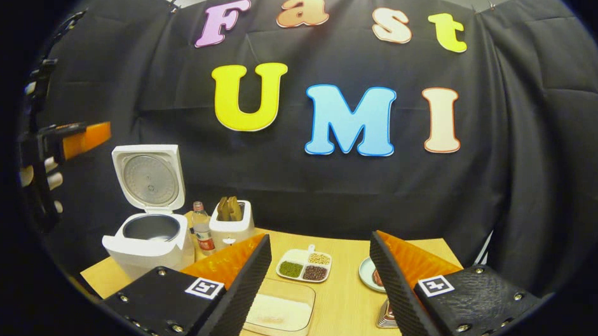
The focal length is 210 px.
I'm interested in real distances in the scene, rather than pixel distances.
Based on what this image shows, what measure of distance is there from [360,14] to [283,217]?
3.544 ft

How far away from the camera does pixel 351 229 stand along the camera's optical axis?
2.670ft

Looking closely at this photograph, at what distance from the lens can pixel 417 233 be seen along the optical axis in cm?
75.4

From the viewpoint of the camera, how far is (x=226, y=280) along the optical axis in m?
0.084

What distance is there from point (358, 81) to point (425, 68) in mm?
313

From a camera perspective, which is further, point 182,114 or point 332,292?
point 182,114

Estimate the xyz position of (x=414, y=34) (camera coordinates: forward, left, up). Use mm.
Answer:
(609, -494, 663)

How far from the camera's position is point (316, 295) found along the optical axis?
448 mm

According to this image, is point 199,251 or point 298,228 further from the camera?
point 298,228

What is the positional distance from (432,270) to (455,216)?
89.3cm

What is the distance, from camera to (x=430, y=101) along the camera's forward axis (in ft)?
2.156

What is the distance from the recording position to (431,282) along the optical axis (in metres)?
0.063

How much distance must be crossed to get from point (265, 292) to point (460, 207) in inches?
33.31

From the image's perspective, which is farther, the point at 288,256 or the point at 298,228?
the point at 298,228

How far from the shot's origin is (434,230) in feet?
2.405

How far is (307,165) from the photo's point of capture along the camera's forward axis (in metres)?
0.796

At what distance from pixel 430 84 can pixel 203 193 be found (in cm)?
115.4

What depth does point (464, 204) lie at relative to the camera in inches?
26.31

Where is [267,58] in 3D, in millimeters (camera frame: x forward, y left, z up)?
(733, 143, 513)

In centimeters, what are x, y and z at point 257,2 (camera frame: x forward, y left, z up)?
(67.9, 24.8, 92.2)

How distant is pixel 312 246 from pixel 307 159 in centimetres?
37.0
